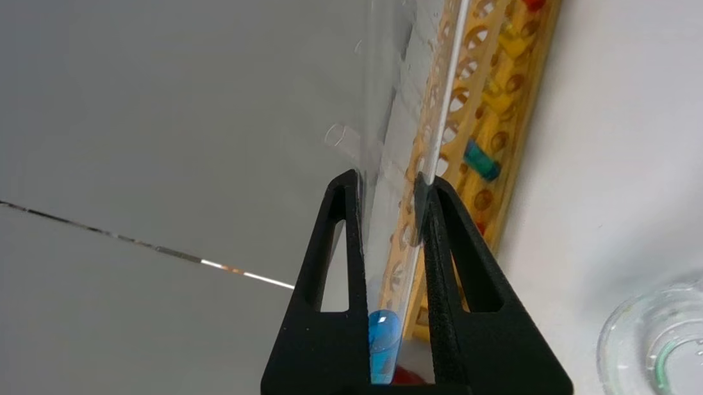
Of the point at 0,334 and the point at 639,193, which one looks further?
the point at 0,334

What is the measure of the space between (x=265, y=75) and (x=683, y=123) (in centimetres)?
37.7

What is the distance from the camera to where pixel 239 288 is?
455 millimetres

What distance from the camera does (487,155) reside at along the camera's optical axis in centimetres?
38.0

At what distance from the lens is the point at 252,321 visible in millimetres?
466

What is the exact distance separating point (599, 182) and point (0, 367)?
500 mm

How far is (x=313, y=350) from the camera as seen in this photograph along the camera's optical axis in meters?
0.075

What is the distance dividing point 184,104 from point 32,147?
0.426 ft

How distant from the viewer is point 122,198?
1.244 feet

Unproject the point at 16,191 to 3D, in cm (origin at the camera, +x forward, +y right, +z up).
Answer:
(33.4, -27.3, 0.5)

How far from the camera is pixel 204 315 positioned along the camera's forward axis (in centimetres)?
43.3

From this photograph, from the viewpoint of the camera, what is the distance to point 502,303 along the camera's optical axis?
0.083m

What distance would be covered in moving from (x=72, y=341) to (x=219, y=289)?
0.135 m

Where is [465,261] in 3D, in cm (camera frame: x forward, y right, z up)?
(10.0, 2.8, -1.6)

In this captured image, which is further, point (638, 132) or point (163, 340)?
point (163, 340)

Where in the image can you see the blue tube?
(383, 347)

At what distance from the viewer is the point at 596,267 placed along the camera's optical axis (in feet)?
0.964

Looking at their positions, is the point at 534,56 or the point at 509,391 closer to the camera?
the point at 509,391
